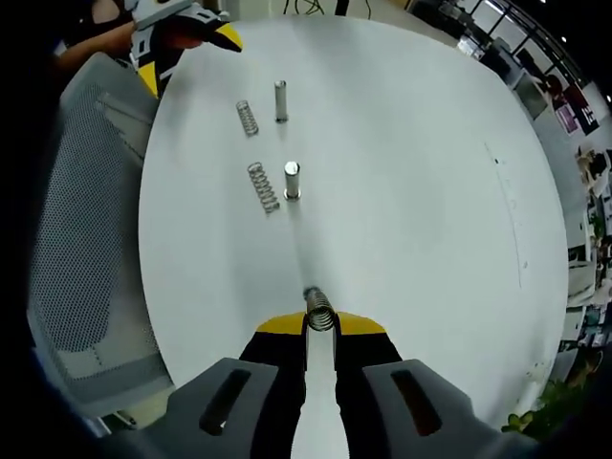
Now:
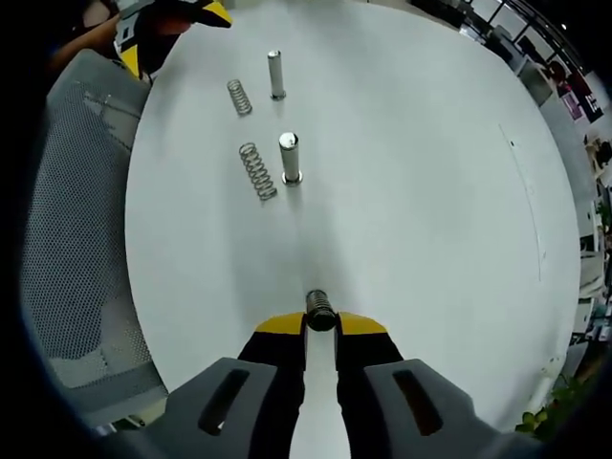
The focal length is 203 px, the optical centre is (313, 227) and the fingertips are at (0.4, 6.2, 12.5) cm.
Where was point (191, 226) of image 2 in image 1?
[202, 232]
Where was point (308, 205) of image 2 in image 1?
[306, 217]
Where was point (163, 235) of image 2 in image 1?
[175, 240]
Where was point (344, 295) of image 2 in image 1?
[338, 298]
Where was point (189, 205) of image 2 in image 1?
[201, 213]
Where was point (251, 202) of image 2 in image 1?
[257, 214]
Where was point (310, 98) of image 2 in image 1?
[310, 122]
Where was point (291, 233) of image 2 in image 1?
[290, 242]
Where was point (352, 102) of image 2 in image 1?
[348, 126]
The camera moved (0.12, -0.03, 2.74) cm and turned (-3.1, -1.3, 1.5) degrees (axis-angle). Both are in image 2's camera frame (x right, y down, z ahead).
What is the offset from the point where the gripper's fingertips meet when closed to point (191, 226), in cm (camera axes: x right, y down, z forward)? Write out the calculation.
Match in image 1: (202, 232)
Lens distortion: too large to triangulate
Estimated depth ≈ 15.1 cm
Right of the camera ≈ -10.4 cm
Down from the camera ≈ -0.1 cm
From the fingertips = (right, down, depth) - fingertips = (-10.4, -0.1, 15.1) - (0.4, 6.2, 12.5) = (-10.8, -6.3, 2.6) cm
If I closed now, would that point be between the fingertips? no
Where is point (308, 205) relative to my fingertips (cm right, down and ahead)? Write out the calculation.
Match in image 1: (306, 217)
Lens distortion: small
Without the rotation = (306, 217) rotated by (3.1, 1.3, -1.5) degrees = (310, 206)
Parallax in x = 310 - 308 = 2 px, too small to triangulate
Estimated depth ≈ 15.9 cm
Right of the camera = (x - centre x) × depth / focal length = (308 - 313) × 15.9 / 203 = -0.4 cm
Down from the camera = (y - centre y) × depth / focal length = (205 - 227) × 15.9 / 203 = -1.7 cm
From the fingertips = (right, down, depth) - fingertips = (-0.4, -1.7, 15.9) - (0.4, 6.2, 12.5) = (-0.8, -7.9, 3.4) cm
If I closed now, would that point be between the fingertips? no
